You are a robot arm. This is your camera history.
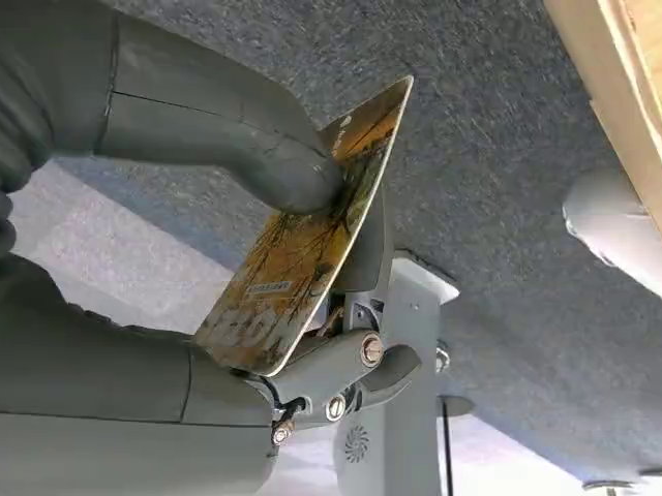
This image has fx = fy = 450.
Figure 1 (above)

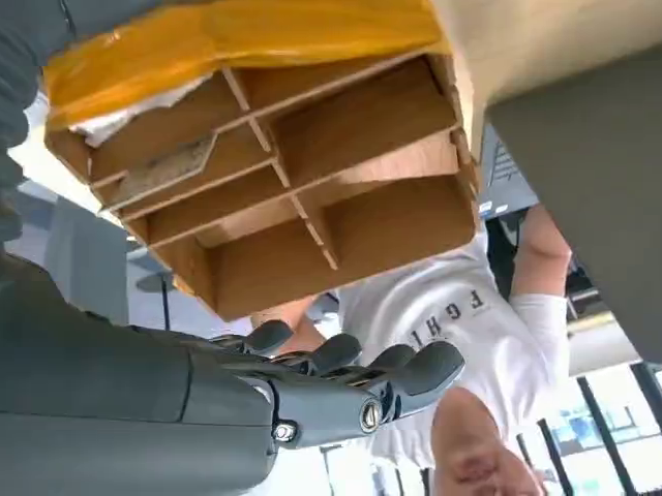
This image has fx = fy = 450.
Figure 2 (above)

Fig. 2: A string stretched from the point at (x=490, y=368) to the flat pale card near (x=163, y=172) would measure 0.75 meters.
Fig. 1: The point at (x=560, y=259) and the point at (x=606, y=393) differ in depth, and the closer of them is the point at (x=560, y=259).
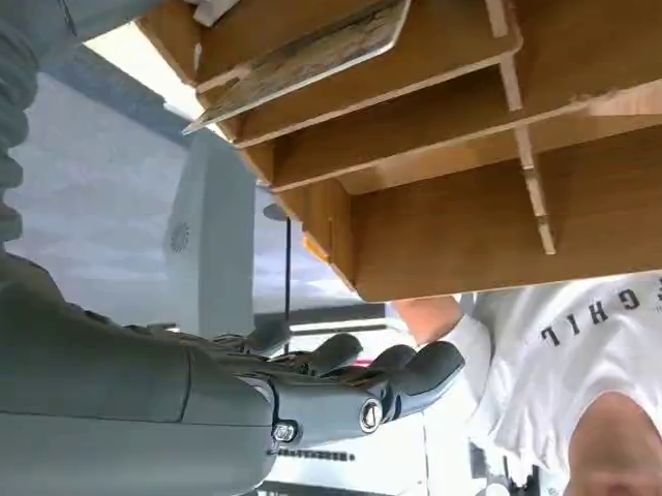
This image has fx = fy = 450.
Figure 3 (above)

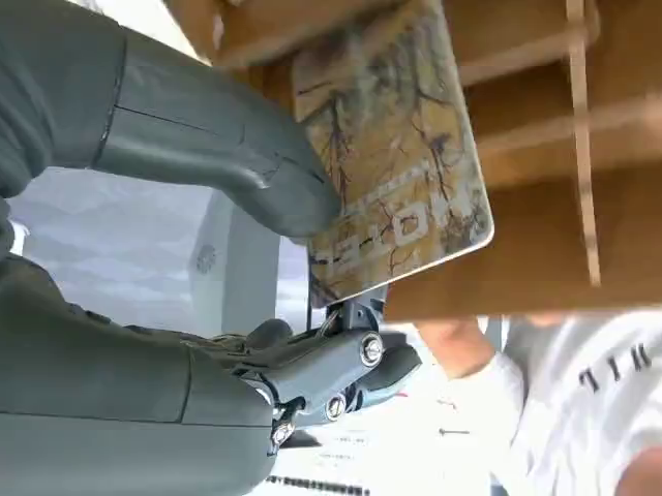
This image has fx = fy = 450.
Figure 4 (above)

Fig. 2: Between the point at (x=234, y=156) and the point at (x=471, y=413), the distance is 0.69 meters.
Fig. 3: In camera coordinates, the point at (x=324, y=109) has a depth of 0.15 meters.
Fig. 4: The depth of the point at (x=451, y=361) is 0.64 meters.
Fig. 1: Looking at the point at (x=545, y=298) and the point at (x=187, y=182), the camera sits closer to the point at (x=187, y=182).
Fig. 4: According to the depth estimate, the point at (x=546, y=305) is 0.19 meters from the camera.
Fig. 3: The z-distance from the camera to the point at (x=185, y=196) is 1.27 meters.
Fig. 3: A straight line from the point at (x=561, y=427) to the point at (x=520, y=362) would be 0.10 meters long.
